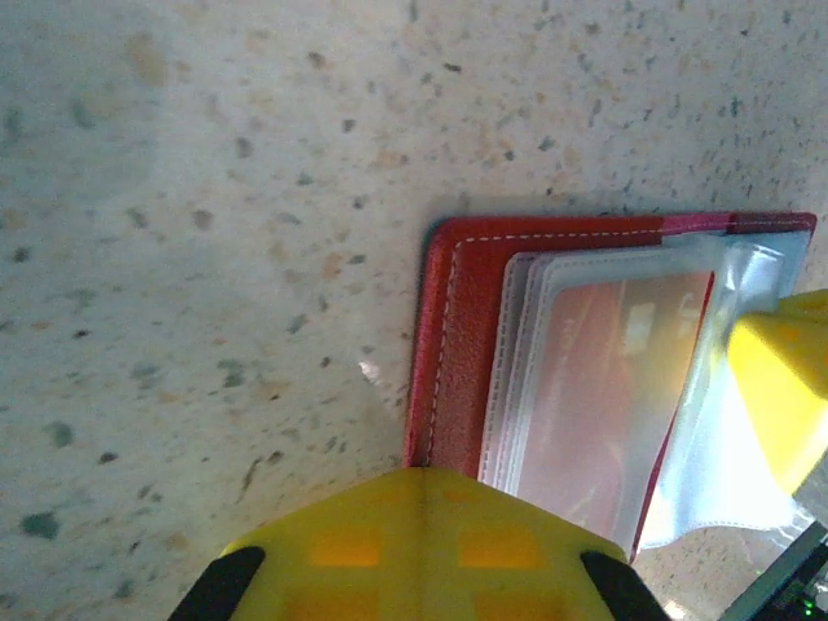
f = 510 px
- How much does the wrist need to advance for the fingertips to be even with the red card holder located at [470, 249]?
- Along the gripper's pointing direction, the red card holder located at [470, 249] lies ahead of the fingertips by 0.8 cm.
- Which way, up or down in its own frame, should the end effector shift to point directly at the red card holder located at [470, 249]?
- For pointing at the red card holder located at [470, 249], the required vertical shift in the gripper's own frame is up.
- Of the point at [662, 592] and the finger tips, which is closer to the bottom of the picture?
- The point at [662, 592] is nearer the bottom of the picture than the finger tips.
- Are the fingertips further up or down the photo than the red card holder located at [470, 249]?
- The fingertips are further down in the photo.
